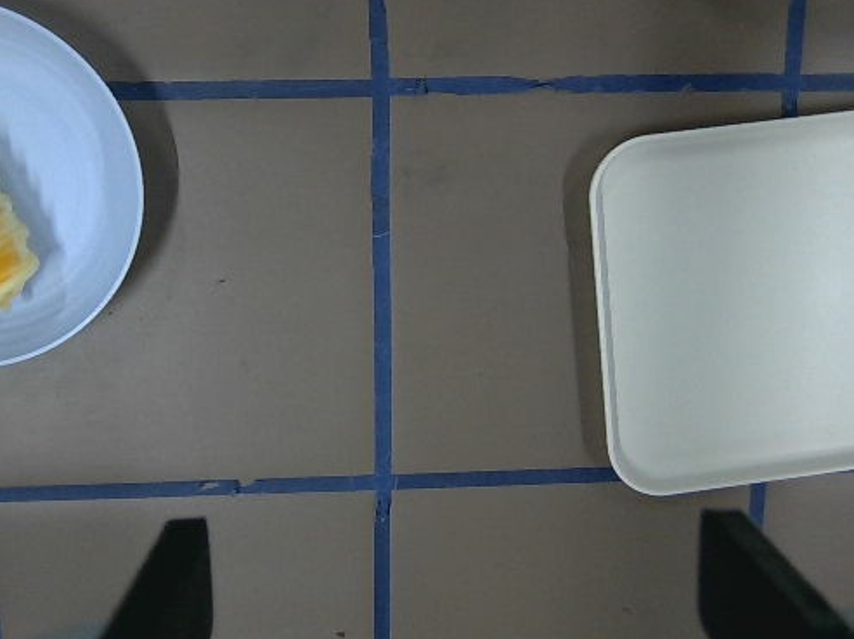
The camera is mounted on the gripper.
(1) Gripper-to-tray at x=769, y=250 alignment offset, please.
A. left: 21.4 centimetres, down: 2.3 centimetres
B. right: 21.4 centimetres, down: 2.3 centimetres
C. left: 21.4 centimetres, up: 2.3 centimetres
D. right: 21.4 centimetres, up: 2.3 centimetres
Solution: D
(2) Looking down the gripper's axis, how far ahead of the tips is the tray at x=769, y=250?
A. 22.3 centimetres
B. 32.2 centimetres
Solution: B
